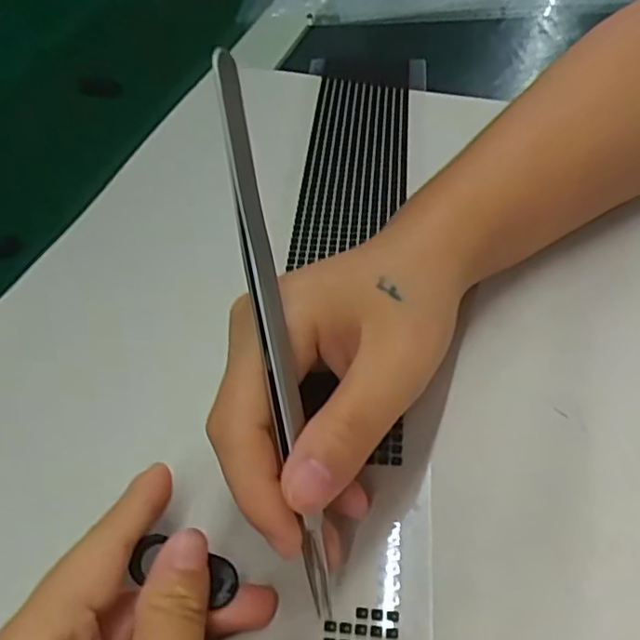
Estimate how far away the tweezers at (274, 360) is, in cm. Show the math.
Opposite edges: (216, 46), (328, 620)
True size across the line of sight ≈ 16.0 cm
Size in the image = √((328 - 216)² + (620 - 46)²) = 585 px
Focal length ≈ 600 px
Distance from the camera = focal length × true size / size in the image = 600 × 16.0 / 585 = 16.4 cm
